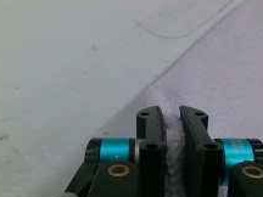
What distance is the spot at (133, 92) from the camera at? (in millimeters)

The depth is 175 mm.

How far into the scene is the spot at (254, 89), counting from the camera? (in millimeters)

181 mm from the camera.

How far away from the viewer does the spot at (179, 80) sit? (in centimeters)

Around 17.3 cm.

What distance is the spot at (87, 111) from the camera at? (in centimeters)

About 16.4 cm from the camera.

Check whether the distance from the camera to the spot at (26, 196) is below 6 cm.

No.

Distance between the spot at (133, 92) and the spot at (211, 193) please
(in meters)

Just about 0.106 m.

